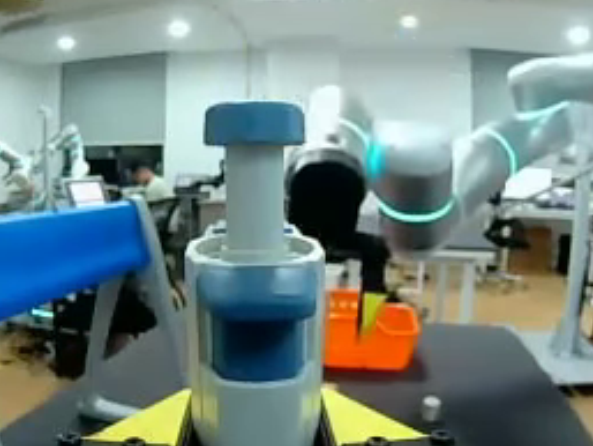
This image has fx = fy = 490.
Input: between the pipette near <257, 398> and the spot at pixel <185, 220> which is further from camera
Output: The spot at pixel <185, 220>.
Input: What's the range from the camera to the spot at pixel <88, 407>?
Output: 0.53 m.
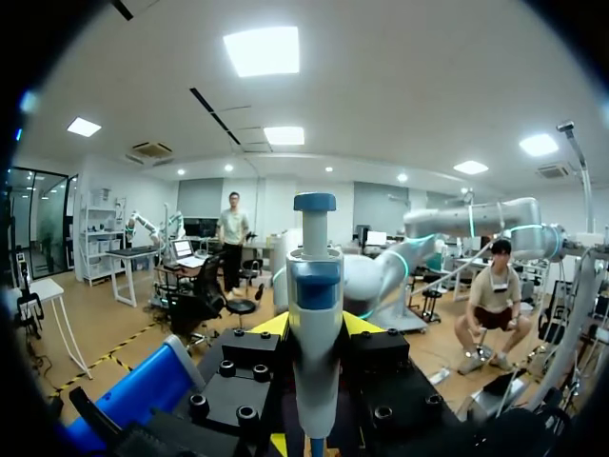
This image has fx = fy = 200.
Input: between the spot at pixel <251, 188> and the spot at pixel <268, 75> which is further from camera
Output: The spot at pixel <251, 188>.
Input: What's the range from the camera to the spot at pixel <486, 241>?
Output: 4.54 m.
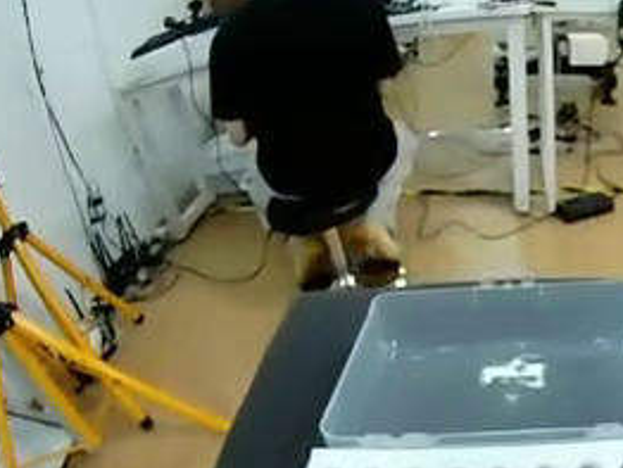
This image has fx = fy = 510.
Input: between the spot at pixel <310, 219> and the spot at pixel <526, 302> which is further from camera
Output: The spot at pixel <310, 219>.
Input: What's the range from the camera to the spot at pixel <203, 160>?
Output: 2.54 m.
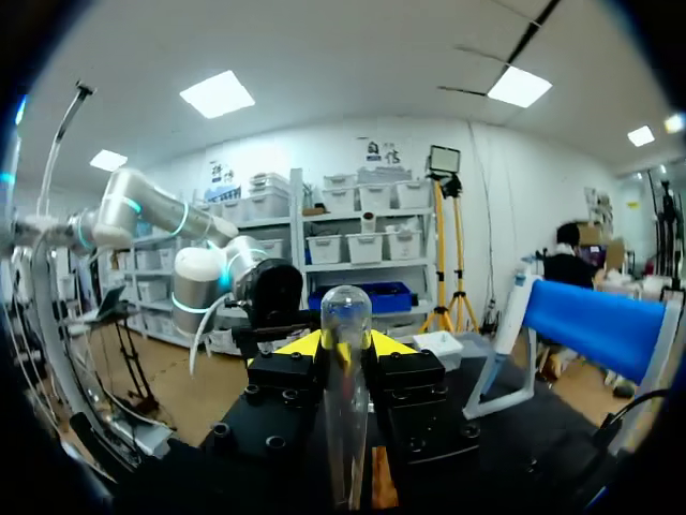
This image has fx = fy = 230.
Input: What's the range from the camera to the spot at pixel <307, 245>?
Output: 1.95 m.
